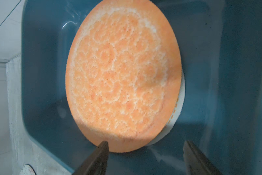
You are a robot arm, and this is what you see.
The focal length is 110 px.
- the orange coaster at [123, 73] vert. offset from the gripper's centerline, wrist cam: 3cm up
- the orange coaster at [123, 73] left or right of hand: left
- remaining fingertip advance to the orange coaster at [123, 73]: 8cm
